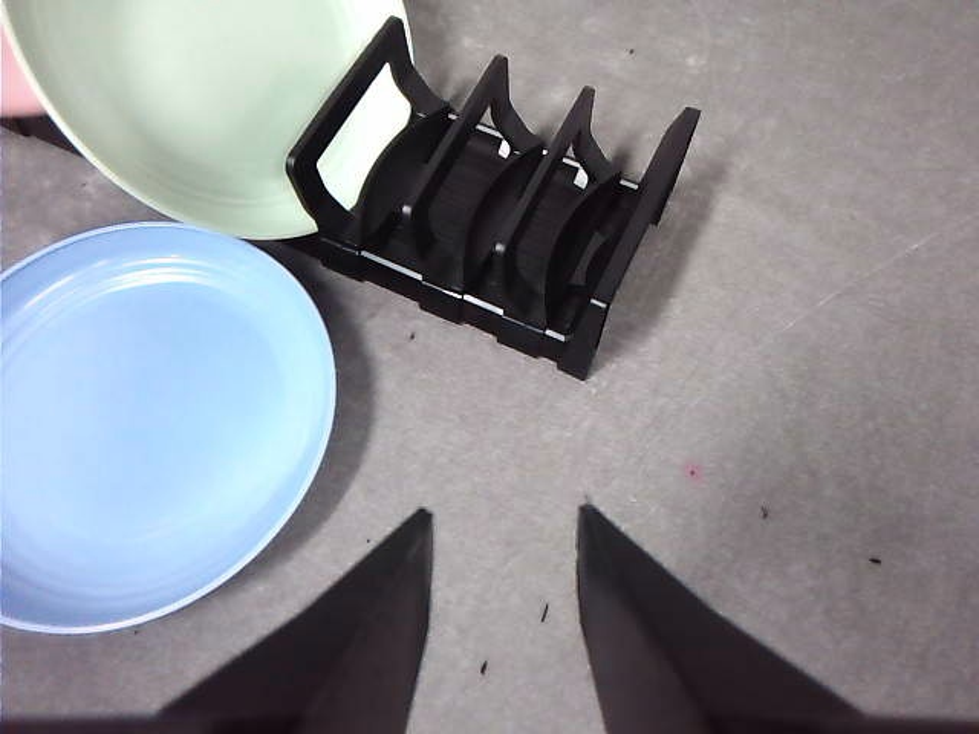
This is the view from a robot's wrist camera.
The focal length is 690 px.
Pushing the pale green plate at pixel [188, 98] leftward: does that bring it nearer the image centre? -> no
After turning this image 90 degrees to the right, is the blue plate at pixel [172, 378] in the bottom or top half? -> top
